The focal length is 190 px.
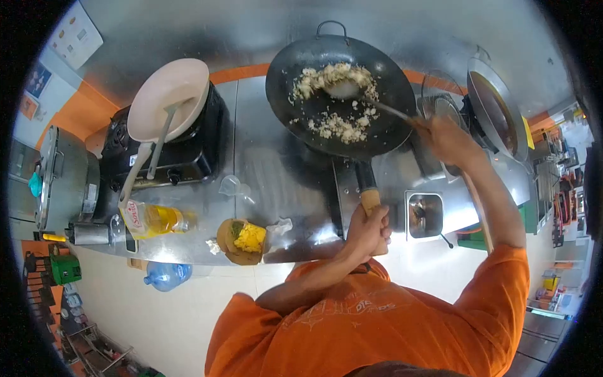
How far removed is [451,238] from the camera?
54.51 inches

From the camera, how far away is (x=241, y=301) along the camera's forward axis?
1.043ft

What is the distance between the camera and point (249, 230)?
0.569 m

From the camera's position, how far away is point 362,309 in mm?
250

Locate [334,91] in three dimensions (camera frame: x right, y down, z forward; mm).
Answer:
(98, -291, 522)

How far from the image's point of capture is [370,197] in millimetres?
352

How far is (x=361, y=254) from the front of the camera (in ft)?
0.986

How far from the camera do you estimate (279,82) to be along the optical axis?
1.469 ft

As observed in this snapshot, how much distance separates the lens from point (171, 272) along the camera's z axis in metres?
1.038

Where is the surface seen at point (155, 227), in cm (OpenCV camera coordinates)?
(-41.9, 11.0, 42.9)

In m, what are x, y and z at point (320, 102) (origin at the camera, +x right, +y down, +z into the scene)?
(0.055, -0.249, 0.518)

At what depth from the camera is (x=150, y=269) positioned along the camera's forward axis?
0.937 meters
